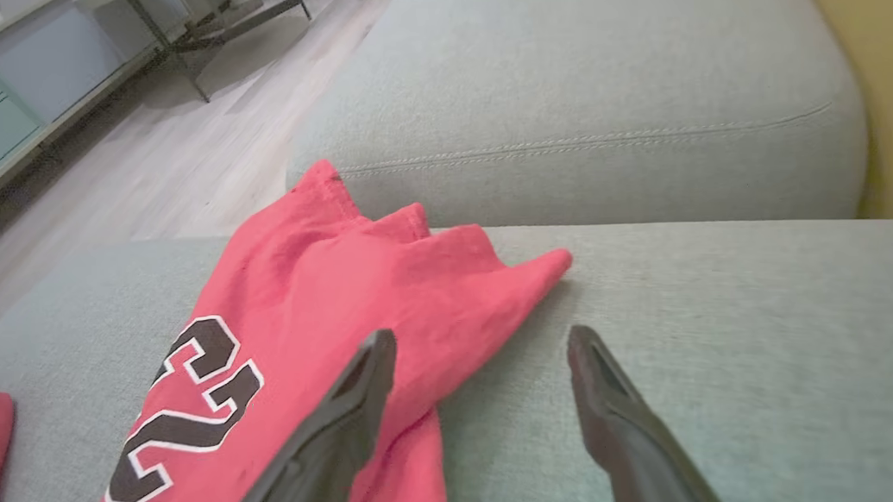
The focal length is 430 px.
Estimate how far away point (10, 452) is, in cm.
24.0
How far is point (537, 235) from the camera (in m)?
0.253
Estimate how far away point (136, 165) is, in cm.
151.3
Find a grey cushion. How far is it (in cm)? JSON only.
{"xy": [562, 92], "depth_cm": 35.9}
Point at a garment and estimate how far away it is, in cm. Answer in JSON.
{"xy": [329, 275], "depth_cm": 21.0}
